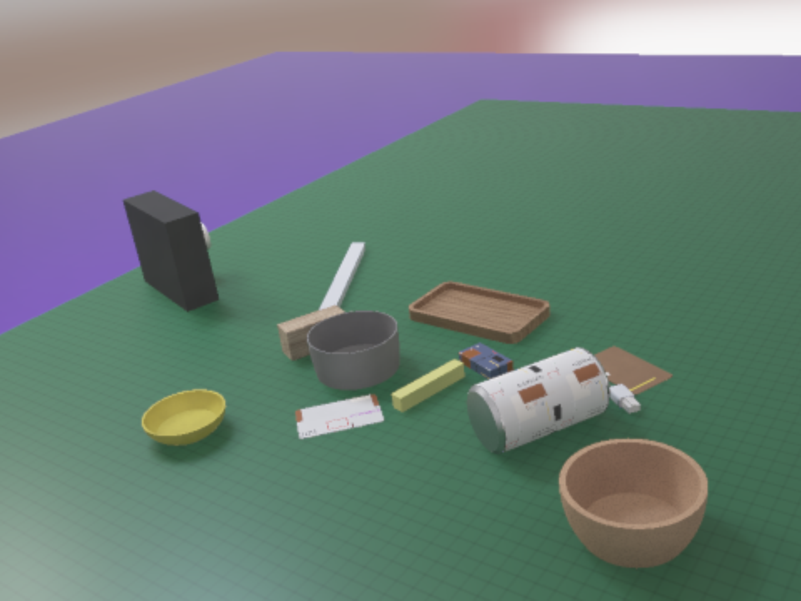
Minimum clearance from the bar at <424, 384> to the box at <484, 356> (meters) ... 0.013
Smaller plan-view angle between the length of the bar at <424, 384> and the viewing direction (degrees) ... 53
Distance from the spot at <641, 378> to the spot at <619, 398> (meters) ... 0.060
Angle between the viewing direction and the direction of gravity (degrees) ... 65
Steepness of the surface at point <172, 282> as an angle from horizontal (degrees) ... 89
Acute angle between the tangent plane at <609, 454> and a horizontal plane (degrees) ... 84
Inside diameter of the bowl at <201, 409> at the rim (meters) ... 0.081
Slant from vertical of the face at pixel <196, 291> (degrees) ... 0
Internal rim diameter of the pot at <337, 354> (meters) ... 0.098
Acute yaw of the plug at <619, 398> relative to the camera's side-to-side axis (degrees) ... 75
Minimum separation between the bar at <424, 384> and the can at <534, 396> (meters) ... 0.082
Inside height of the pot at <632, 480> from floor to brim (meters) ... 0.044
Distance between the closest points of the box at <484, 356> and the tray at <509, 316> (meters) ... 0.030
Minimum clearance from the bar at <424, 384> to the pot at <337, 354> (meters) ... 0.047
